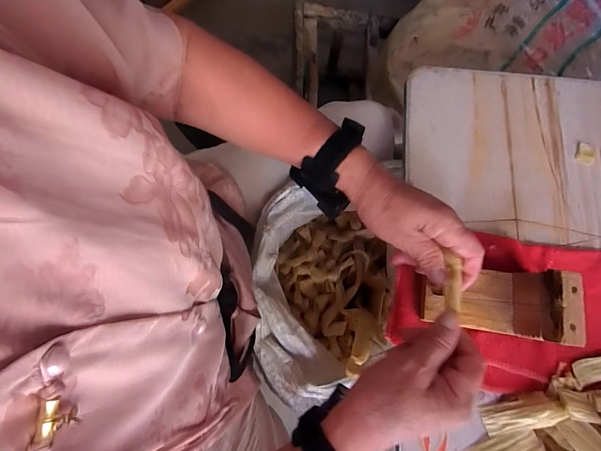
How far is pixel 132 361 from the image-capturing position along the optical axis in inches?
7.25

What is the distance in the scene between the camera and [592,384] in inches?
12.56

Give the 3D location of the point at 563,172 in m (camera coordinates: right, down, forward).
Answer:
(0.304, -0.061, 0.380)

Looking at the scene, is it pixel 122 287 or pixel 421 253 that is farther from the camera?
pixel 421 253

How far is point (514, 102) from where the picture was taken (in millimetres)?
394

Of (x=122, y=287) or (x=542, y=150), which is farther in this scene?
(x=542, y=150)

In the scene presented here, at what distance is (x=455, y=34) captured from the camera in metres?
0.593

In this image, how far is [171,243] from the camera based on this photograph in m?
0.202

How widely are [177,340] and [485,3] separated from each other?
724 millimetres

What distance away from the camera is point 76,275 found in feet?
0.521

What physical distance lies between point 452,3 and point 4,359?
790 millimetres

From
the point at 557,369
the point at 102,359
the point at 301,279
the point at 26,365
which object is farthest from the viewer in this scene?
the point at 301,279

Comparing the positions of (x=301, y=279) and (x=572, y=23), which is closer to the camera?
(x=301, y=279)

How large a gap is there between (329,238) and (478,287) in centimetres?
24.9

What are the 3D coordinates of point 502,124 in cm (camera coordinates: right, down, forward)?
(24.0, -12.0, 38.9)

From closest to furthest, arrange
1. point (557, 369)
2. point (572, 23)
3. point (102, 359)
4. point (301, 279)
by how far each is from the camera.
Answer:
1. point (102, 359)
2. point (557, 369)
3. point (301, 279)
4. point (572, 23)

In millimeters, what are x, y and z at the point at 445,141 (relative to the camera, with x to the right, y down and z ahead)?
(169, -99, 385)

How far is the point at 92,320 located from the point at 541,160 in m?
0.455

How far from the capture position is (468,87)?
400 mm

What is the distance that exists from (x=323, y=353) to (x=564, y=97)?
441mm

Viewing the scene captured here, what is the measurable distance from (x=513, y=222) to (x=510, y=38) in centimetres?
38.4

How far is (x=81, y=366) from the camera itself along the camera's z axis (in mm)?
161

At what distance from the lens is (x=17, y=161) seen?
141 millimetres
